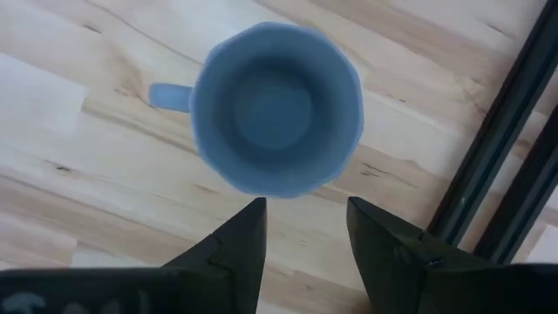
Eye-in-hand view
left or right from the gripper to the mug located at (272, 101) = left
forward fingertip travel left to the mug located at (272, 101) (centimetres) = 14
